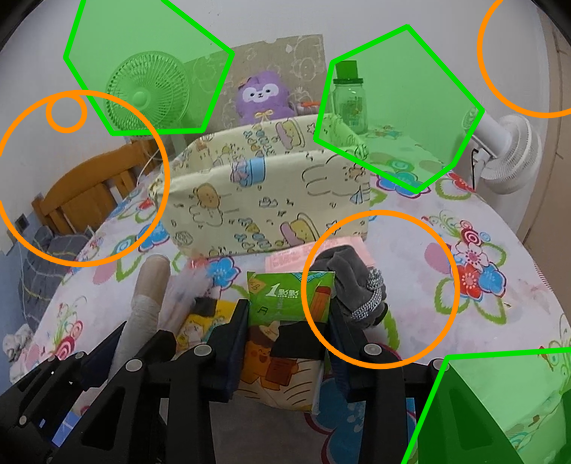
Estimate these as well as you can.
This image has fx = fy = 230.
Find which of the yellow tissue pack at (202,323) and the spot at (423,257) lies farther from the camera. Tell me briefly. The spot at (423,257) is more distant.
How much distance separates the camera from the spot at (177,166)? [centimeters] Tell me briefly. That's 23.6 centimetres.
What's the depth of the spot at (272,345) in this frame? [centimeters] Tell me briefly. Its depth is about 9.4 centimetres.
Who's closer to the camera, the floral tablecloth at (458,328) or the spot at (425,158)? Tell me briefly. The floral tablecloth at (458,328) is the nearer one.
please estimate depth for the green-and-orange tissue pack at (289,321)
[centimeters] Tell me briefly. Looks like 10.0 centimetres.
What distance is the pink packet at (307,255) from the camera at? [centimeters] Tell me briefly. It's about 20.1 centimetres away.
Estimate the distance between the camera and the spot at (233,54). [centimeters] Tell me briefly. 49.4 centimetres or so.
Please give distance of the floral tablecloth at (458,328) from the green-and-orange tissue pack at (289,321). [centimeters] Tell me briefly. About 13.8 centimetres, straight-line.
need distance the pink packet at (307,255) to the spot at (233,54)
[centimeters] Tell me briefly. The distance is about 61.6 centimetres.
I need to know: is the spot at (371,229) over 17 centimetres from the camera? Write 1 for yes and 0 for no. 1
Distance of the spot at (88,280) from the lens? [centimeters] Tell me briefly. Maybe 25.5 centimetres.
